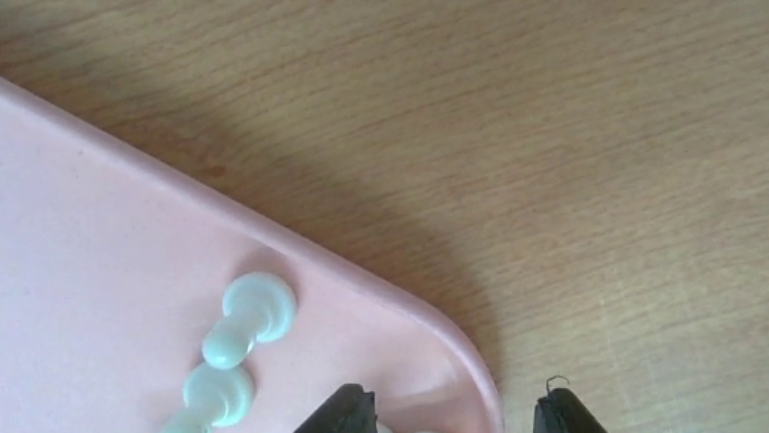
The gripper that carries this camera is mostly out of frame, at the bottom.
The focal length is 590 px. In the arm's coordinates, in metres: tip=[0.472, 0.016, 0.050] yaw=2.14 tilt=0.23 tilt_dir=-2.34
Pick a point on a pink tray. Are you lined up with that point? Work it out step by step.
Pink tray: pixel (109, 257)
Spot straight below the gripper: (468, 343)
Offset right in the picture ≈ -0.081 m
Offset up in the picture ≈ 0.015 m
Picture right, in the arm's axes = (cos(yaw), sin(yaw)) = (cos(2.14), sin(2.14)) = (-0.539, 0.842)
Picture up, in the arm's axes = (-sin(yaw), cos(yaw)) = (-0.842, -0.539)
Move = offset right * picture right + offset up * picture up = -0.081 * (-0.539, 0.842) + 0.015 * (-0.842, -0.539) = (0.031, -0.076) m
Goal = tip + move = (0.472, 0.016) + (0.031, -0.076) = (0.503, -0.060) m
Distance to move = sqrt(0.031^2 + (-0.076)^2) = 0.082 m
Lined up (within 0.02 m)? 0.082 >= 0.02, so no
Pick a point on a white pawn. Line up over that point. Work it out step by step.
White pawn: pixel (259, 299)
Spot straight below the gripper: (468, 343)
Offset right in the picture ≈ -0.045 m
Offset up in the picture ≈ 0.008 m
Picture right, in the arm's axes = (cos(yaw), sin(yaw)) = (cos(2.14), sin(2.14)) = (-0.539, 0.842)
Picture up, in the arm's axes = (-sin(yaw), cos(yaw)) = (-0.842, -0.539)
Move = offset right * picture right + offset up * picture up = -0.045 * (-0.539, 0.842) + 0.008 * (-0.842, -0.539) = (0.018, -0.042) m
Goal = tip + move = (0.472, 0.016) + (0.018, -0.042) = (0.490, -0.026) m
Distance to move = sqrt(0.018^2 + (-0.042)^2) = 0.046 m
Lined up before moving (within 0.02 m)? 0.046 >= 0.02, so no
